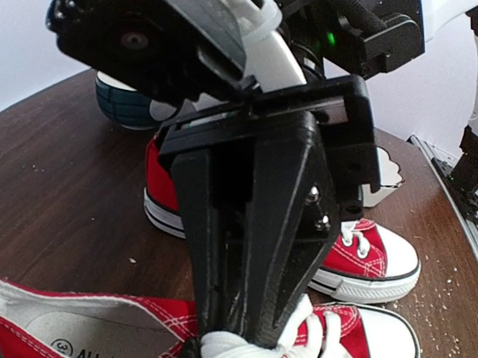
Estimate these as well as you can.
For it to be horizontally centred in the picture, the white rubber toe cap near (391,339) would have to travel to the left.
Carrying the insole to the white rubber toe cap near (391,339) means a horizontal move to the right in the frame.
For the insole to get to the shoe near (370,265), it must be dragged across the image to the right.
